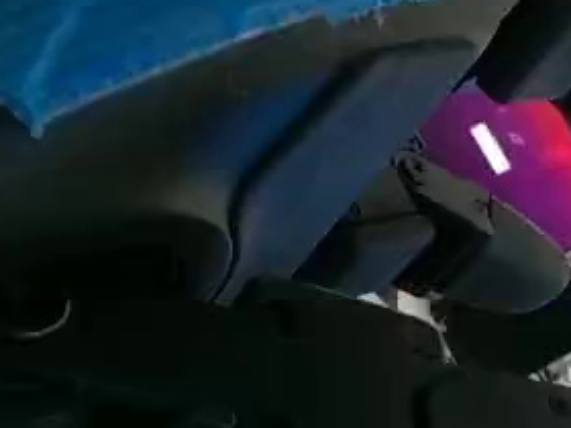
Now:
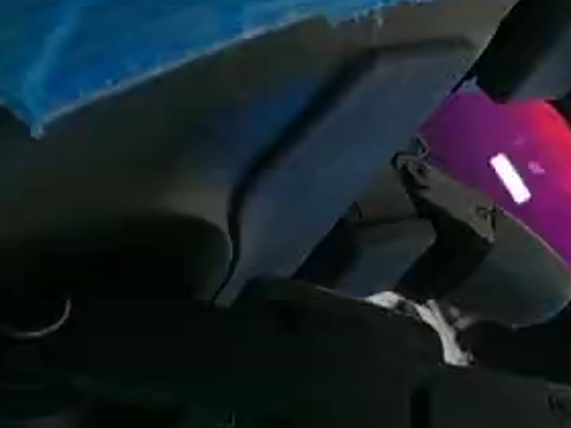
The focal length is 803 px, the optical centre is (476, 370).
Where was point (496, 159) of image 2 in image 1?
[476, 129]
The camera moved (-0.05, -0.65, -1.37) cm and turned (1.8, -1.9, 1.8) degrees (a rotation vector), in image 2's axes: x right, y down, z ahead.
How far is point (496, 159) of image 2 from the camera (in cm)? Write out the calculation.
Match in image 1: (476, 129)
Lens distortion: small
Corrected for the turn = (476, 129) rotated by (-1.8, 1.9, -1.8) degrees = (495, 156)
Shift in y = 156 − 159 = -3 px, too small to triangulate
Estimated depth ≈ 173.9 cm
